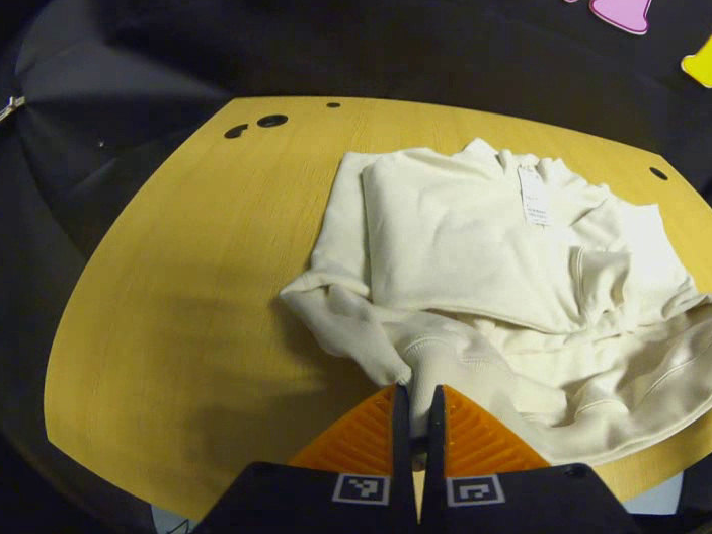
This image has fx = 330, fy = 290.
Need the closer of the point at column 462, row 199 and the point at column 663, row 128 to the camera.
the point at column 462, row 199
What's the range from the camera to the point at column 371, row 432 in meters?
around 0.098 meters
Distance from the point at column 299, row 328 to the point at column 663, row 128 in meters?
around 0.865 meters
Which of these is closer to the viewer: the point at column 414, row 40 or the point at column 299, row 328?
the point at column 299, row 328
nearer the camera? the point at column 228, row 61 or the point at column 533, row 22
the point at column 533, row 22
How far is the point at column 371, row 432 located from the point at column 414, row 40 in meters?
around 0.574 meters
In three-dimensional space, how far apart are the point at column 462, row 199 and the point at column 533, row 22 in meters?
around 0.377 meters
